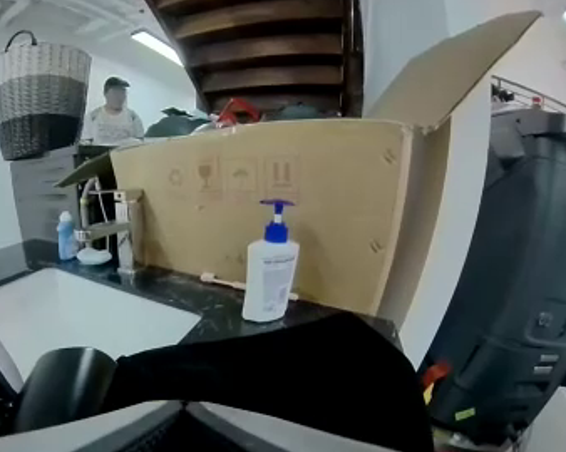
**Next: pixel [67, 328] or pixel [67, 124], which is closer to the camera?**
pixel [67, 328]

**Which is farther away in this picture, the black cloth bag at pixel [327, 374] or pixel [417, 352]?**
pixel [417, 352]

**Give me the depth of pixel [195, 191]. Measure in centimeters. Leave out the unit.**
41.4

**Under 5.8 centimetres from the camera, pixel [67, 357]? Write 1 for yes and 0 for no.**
0

